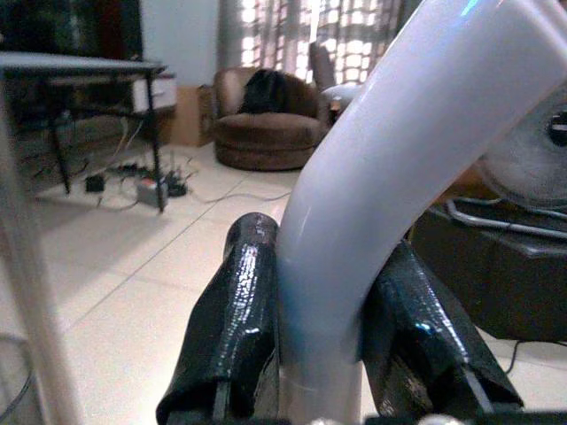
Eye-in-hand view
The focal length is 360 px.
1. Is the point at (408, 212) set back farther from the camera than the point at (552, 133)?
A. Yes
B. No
B
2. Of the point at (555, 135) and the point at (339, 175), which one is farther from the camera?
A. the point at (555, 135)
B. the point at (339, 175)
A
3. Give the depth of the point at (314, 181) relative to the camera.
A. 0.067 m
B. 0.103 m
A
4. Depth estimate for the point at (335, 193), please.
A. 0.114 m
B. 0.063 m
B
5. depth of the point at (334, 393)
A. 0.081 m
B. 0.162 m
A
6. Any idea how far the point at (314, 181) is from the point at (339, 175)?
0.006 m
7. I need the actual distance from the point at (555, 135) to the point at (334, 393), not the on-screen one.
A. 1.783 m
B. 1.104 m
B
